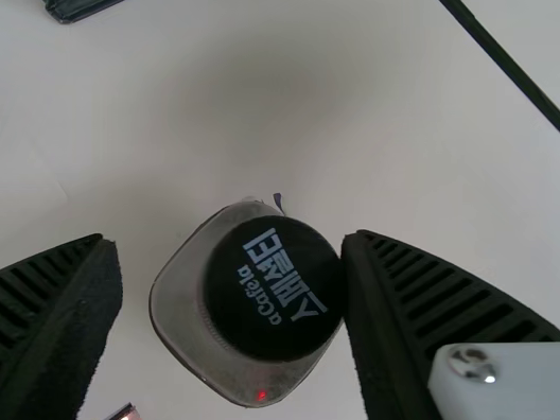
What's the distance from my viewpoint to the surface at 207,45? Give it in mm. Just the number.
295

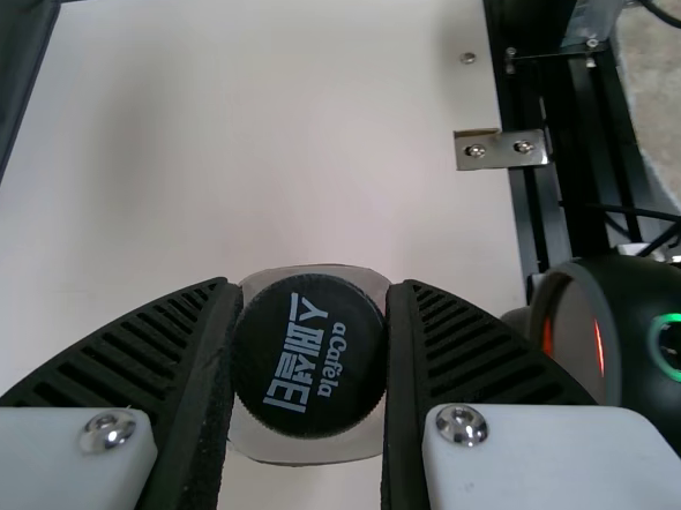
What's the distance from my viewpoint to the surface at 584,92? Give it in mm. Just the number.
372

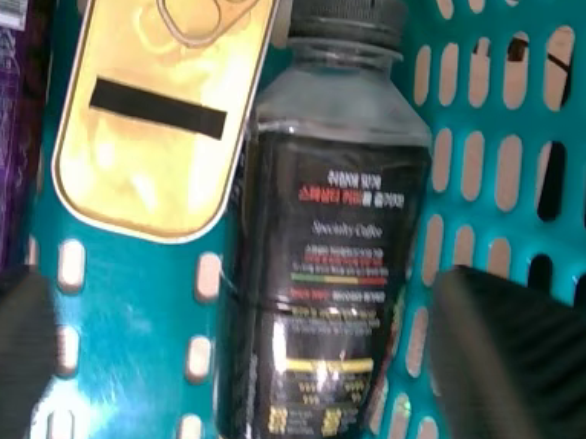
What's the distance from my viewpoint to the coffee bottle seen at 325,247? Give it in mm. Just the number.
185

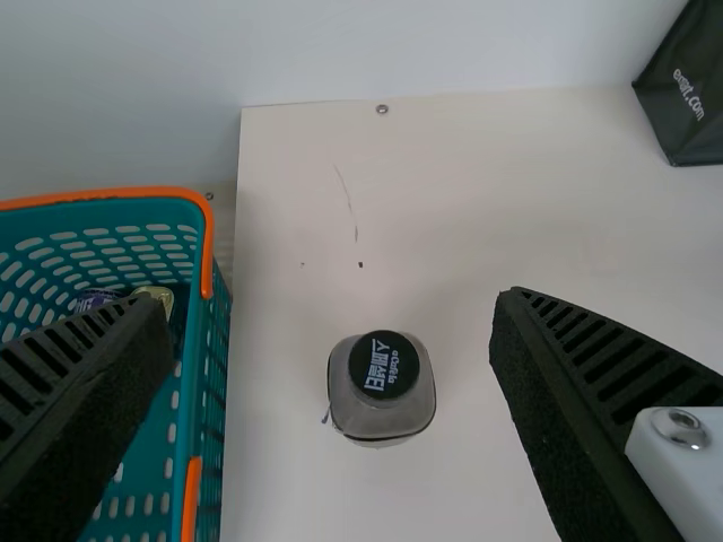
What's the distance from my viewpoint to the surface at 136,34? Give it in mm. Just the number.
437

